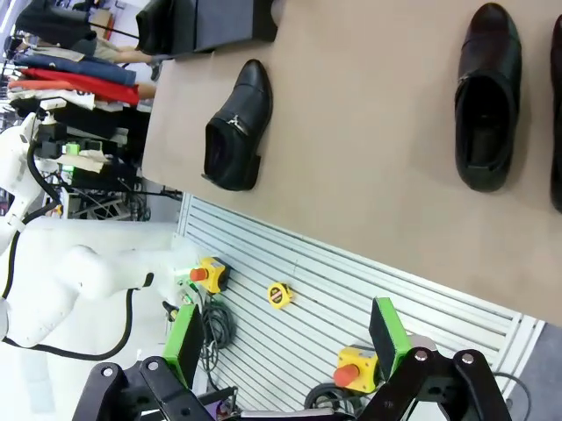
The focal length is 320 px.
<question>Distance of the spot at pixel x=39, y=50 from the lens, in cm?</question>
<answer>about 119.5 centimetres</answer>
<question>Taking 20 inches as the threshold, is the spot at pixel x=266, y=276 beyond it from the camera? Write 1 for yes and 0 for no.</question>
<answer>1</answer>
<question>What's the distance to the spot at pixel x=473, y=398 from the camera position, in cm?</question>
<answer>about 7.5 centimetres</answer>
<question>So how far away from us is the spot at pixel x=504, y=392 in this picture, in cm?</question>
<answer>about 40.5 centimetres</answer>
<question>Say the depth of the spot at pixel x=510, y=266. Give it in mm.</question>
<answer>about 329 millimetres</answer>
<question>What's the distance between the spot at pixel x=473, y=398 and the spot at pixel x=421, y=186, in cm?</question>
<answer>about 37.9 centimetres</answer>
